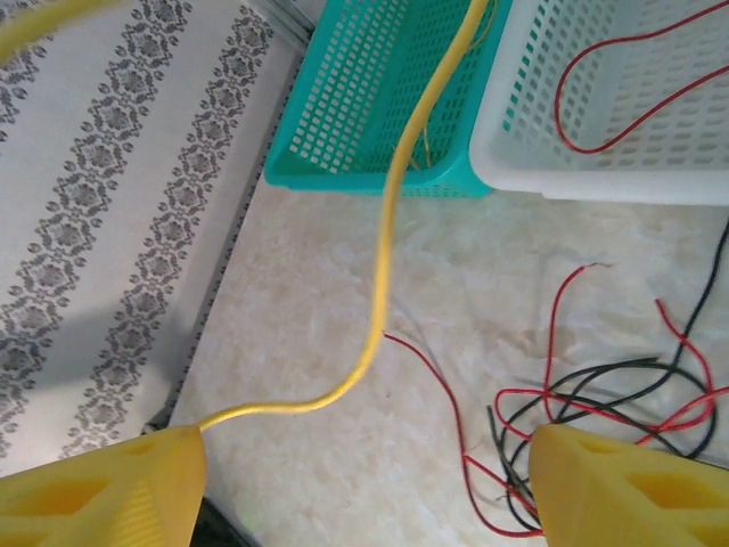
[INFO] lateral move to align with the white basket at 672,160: Right 216mm.
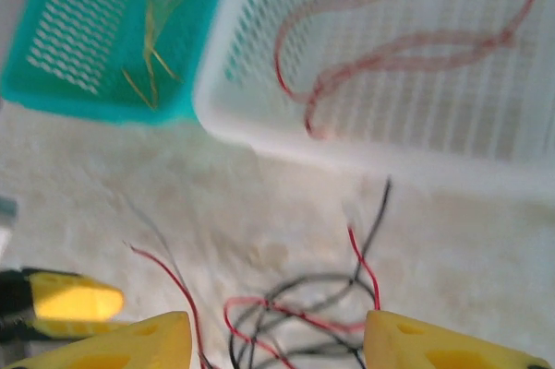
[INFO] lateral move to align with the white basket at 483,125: Right 159mm.
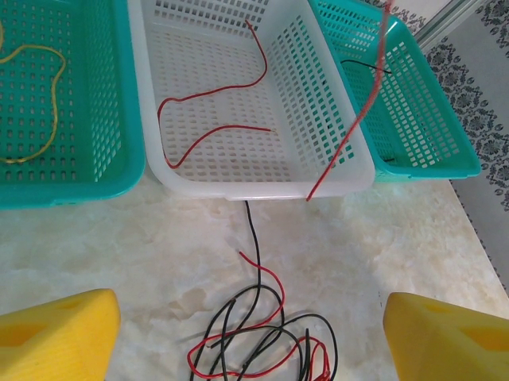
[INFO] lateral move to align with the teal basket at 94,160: Left 160mm.
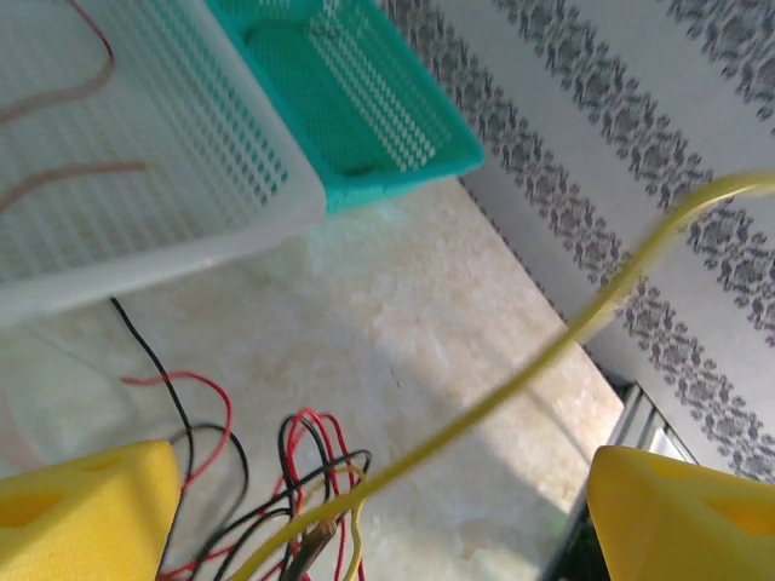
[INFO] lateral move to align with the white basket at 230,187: Left 126mm.
